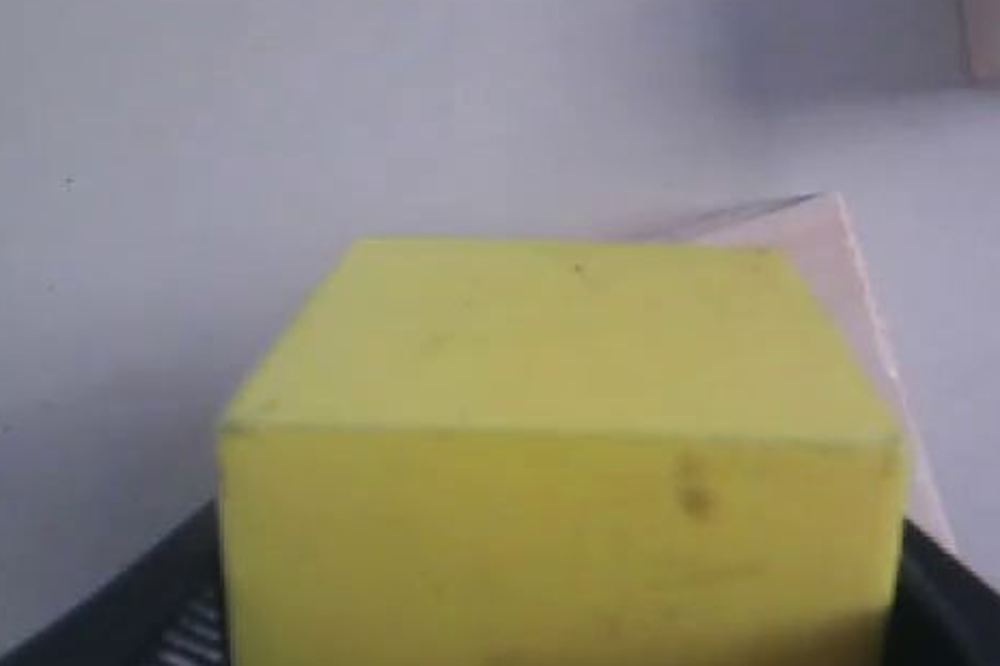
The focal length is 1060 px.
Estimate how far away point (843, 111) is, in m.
0.268
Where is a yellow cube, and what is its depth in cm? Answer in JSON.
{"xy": [565, 496], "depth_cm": 7.9}
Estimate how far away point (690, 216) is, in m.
0.272
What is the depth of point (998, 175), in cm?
26.7
